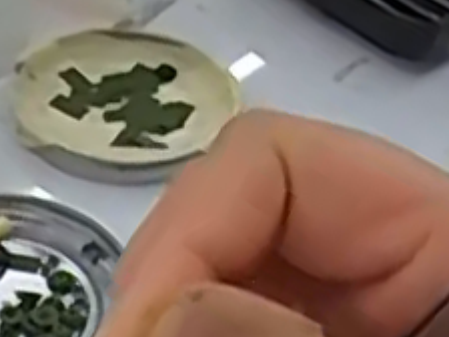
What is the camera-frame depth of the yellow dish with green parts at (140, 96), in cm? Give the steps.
Edge pixels: (12, 105), (240, 105)
True size parallel to the image plane ≈ 8.2 cm
Apparent size = 240 - 12 = 228 px
Focal length ≈ 1200 px
Depth = focal length * true size / apparent size = 1200 * 8.2 / 228 = 43.2 cm
